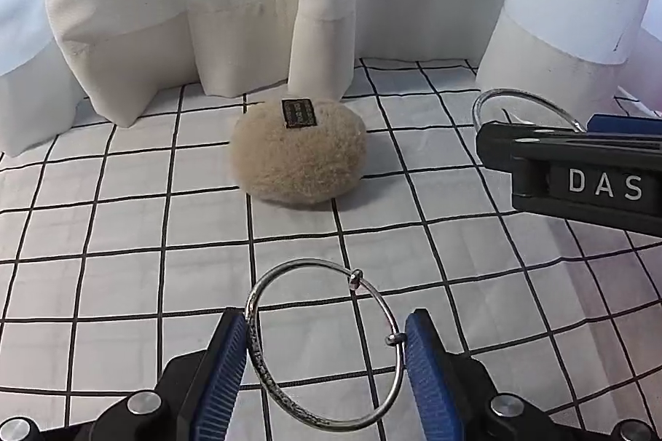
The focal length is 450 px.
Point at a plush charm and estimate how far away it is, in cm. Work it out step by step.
Position in the image: (291, 149)
Endpoints: (229, 147), (365, 155)
Apparent size = √((365 - 229)² + (155 - 147)²) = 136 px
Physical size ≈ 7.3 cm
Distance from the camera = focal length × physical size / apparent size = 450 × 7.3 / 136 = 24.2 cm
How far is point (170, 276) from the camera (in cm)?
21.8
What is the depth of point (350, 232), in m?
0.241
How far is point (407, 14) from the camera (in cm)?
32.4
